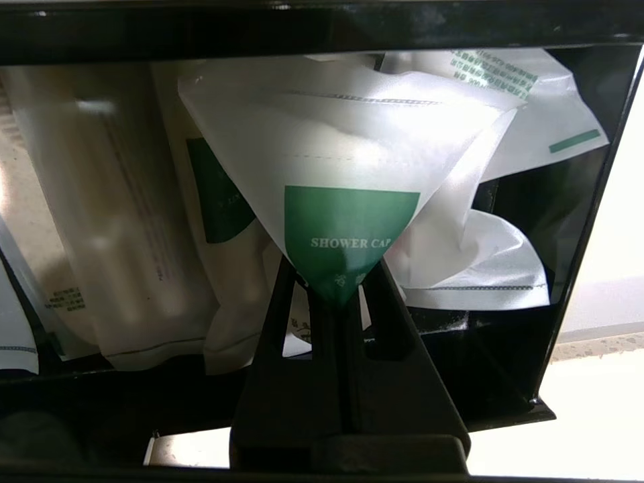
distance camera to the spot at pixel x=606, y=162 - 11 centimeters.
depth reading for the spot at pixel x=51, y=386 - 14 centimeters.
range to the spot at pixel x=233, y=223 - 11 centimeters.
the spot at pixel x=589, y=363 camera depth - 22 centimeters.
the spot at pixel x=502, y=226 depth from viewpoint - 12 centimeters.
depth to the spot at pixel x=386, y=204 - 9 centimeters.
dist the spot at pixel x=589, y=363 to the spot at pixel x=386, y=204 - 19 centimeters.
